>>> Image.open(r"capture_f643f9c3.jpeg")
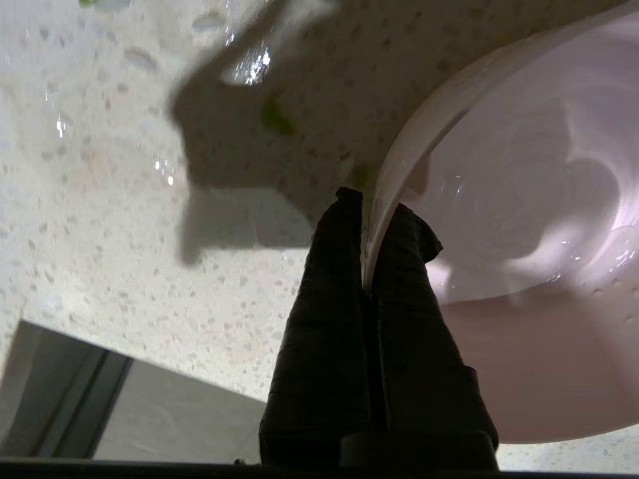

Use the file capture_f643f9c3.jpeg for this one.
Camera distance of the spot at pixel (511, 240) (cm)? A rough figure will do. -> Approximately 17 cm.
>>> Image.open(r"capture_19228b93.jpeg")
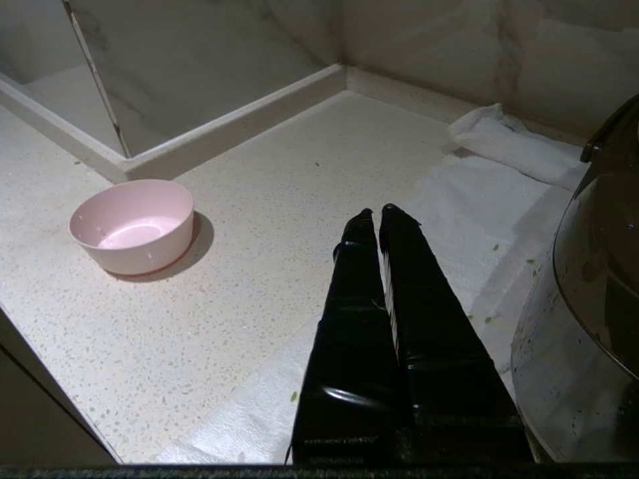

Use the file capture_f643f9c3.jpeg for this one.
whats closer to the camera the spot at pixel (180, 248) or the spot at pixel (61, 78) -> The spot at pixel (61, 78).
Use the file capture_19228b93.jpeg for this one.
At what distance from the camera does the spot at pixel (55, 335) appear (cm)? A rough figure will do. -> Approximately 40 cm.
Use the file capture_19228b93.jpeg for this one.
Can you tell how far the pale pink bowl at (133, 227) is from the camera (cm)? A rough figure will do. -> Approximately 50 cm.
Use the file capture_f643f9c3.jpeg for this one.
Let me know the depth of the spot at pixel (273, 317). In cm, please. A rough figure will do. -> Approximately 18 cm.
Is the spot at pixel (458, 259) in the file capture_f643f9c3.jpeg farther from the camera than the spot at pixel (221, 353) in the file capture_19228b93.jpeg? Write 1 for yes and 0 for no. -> 0
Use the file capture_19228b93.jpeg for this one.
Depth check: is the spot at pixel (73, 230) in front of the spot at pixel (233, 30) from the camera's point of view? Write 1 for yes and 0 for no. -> 1
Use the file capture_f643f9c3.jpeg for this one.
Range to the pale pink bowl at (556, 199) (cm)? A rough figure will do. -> Approximately 16 cm.
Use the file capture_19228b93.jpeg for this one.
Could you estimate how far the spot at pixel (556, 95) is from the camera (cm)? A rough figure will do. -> Approximately 54 cm.
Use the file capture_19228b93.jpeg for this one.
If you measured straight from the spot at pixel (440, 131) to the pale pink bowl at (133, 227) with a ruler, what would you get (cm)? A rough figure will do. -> Approximately 44 cm.
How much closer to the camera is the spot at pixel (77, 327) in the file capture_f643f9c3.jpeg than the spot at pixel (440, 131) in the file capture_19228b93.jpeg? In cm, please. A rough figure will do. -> 45 cm.
